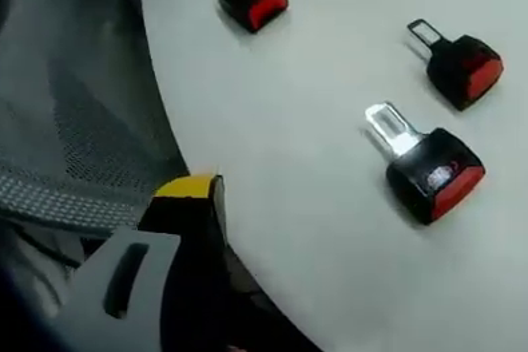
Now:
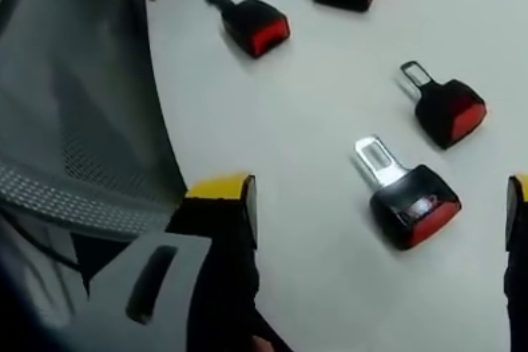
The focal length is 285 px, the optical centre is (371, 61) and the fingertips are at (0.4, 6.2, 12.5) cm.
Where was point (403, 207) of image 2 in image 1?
[421, 177]
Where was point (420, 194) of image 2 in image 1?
[439, 161]
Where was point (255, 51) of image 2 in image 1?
[253, 25]
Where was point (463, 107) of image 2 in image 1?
[477, 64]
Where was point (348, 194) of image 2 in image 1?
[362, 167]
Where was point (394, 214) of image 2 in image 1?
[413, 185]
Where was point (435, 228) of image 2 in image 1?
[458, 197]
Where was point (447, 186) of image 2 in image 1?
[468, 150]
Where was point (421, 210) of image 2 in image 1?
[442, 178]
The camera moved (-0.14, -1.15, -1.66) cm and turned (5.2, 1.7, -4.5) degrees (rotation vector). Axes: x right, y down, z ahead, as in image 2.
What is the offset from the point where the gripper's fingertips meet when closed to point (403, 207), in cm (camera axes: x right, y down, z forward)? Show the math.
Match in image 1: (421, 177)
Lens distortion: too large to triangulate
Estimated depth ≈ 17.6 cm
Right of the camera ≈ 2.2 cm
Down from the camera ≈ 10.0 cm
Offset = (right, down, depth) - fingertips = (2.2, 10.0, 17.6) - (0.4, 6.2, 12.5) = (1.8, 3.8, 5.1) cm
Between the fingers? no
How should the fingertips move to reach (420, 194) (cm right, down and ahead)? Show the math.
Match in image 1: (439, 161)
Lens distortion: too large to triangulate
Estimated depth ≈ 18.3 cm
Right of the camera ≈ 3.4 cm
Down from the camera ≈ 9.4 cm
Offset = (right, down, depth) - fingertips = (3.4, 9.4, 18.3) - (0.4, 6.2, 12.5) = (3.0, 3.2, 5.8) cm
Between the fingers? no
